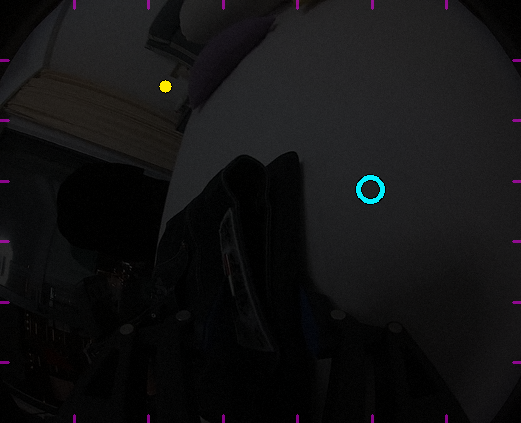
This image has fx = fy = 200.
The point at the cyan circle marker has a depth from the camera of 108 mm.
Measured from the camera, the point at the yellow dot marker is 1420 mm away.
